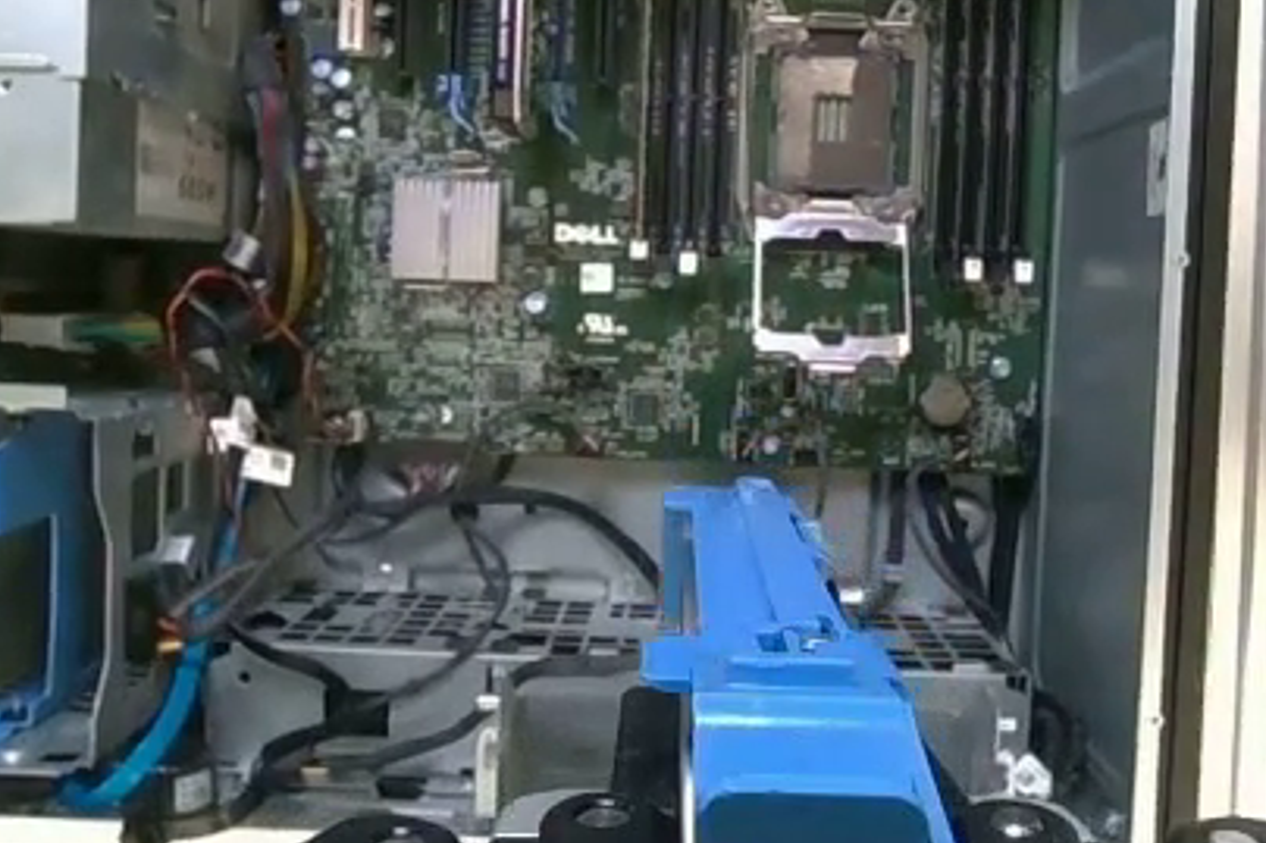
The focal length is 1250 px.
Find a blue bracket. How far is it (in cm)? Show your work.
Position in the image: (806, 741)
Edges: (692, 797), (926, 754)
Apparent span = sqrt((926 - 692)^2 + (797 - 754)^2) = 238 px
True span: about 2.1 cm
Distance = focal length * true span / apparent span = 1250 * 2.1 / 238 = 11.0 cm
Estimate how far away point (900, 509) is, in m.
0.54
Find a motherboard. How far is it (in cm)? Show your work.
Position in the image: (681, 42)
Edges: (309, 90), (1052, 102)
Apparent span = sqrt((1052 - 309)^2 + (102 - 90)^2) = 743 px
True span: about 30.7 cm
Distance = focal length * true span / apparent span = 1250 * 30.7 / 743 = 51.6 cm
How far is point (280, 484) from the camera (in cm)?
48.2
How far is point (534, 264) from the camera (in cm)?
52.0
